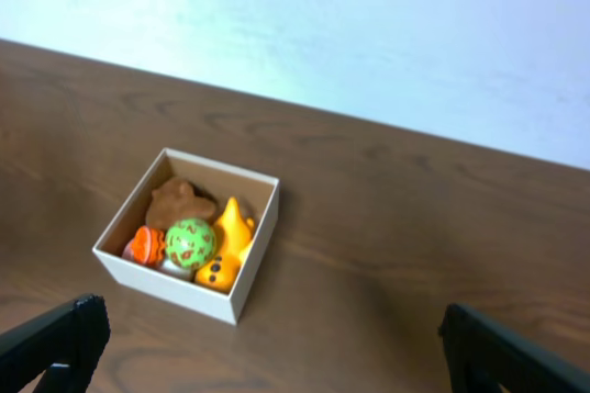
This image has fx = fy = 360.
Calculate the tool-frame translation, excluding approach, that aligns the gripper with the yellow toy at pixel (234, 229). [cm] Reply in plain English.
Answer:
The sideways and vertical offset from the gripper's axis to the yellow toy at pixel (234, 229) is 5.4 centimeters left and 17.9 centimeters down.
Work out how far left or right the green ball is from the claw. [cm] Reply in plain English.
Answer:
The side offset from the fingertips to the green ball works out to 10.0 centimeters left.
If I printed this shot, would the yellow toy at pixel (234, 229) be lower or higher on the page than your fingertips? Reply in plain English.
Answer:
In the shot, the yellow toy at pixel (234, 229) appears higher than the fingertips.
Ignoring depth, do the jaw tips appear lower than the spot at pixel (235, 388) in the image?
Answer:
No.
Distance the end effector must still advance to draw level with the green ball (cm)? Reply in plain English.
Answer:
Ignoring sideways offset, the green ball is ahead of the fingertips along the tool axis by 30.1 centimeters.
